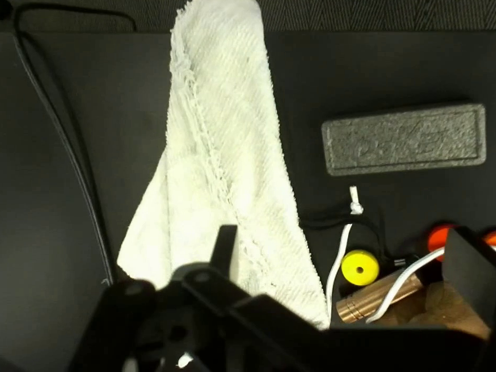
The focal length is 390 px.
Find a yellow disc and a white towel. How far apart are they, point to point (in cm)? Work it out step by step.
Yellow disc: pixel (360, 268), depth ≈ 38.7 cm
White towel: pixel (226, 151), depth ≈ 36.9 cm
Offset across the image ≈ 17.6 cm
Depth offset = 38.7 - 36.9 = 1.8 cm
Total distance = √(offset across the image² + depth offset²) = √(17.6² + 1.8²) = 17.7 cm
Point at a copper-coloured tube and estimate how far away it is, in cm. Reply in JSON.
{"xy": [379, 298], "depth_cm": 37.9}
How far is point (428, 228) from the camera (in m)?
0.357
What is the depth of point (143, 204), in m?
0.440
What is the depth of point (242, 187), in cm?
37.6
